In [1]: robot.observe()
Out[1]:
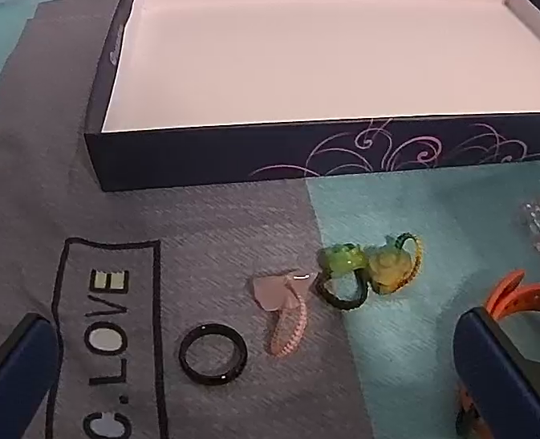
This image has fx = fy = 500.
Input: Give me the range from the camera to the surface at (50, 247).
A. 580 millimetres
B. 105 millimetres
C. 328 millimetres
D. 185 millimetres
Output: D.
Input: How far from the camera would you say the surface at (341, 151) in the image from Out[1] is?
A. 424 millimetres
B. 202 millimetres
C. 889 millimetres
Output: B.
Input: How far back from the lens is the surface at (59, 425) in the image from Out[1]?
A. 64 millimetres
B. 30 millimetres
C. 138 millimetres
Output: C.
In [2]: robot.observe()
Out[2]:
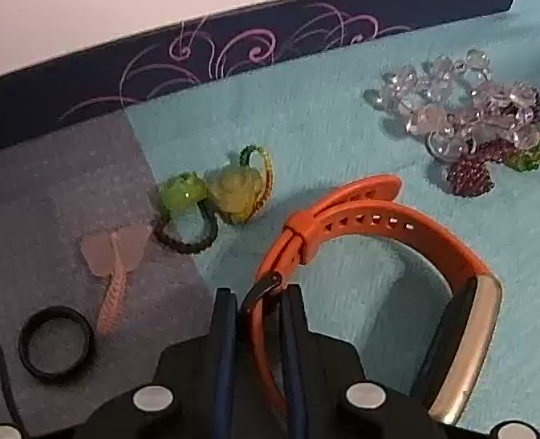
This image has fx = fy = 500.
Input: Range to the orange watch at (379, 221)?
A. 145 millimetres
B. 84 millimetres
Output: A.
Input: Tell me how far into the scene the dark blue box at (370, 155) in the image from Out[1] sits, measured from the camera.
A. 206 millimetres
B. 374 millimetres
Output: A.
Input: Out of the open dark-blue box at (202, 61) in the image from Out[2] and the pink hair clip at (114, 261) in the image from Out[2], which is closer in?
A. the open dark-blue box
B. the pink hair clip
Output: B.
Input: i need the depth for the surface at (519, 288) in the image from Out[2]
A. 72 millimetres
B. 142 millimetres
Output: B.
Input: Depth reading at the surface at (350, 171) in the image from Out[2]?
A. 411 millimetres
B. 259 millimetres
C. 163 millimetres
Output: C.
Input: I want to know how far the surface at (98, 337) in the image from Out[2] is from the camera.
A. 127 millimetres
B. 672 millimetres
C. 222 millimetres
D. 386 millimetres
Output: A.
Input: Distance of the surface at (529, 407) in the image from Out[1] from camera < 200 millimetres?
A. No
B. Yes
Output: B.
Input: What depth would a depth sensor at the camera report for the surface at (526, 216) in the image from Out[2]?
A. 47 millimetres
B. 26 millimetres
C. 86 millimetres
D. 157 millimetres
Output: D.
